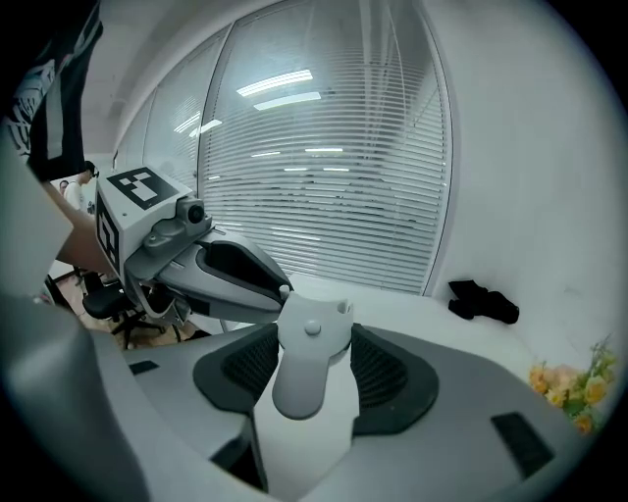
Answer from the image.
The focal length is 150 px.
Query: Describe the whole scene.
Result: A wide fisheye view shows grey and black gripper parts close to the camera, with another gripper-like device carrying black-and-white square markers on the left. Behind them is a large window with blinds and reflections of ceiling lights. A dark item lies on a white surface by the wall, with yellow and orange flowers at the lower right and a person partly visible on the left.
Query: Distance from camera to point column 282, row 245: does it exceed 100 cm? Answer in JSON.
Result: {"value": false}
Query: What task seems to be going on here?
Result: Someone seems to be handling or setting up gripper devices, though the exact task isn't clear.
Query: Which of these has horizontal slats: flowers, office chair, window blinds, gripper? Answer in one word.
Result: Blinds
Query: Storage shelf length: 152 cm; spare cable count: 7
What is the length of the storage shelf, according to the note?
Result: The storage shelf is 152 cm long.
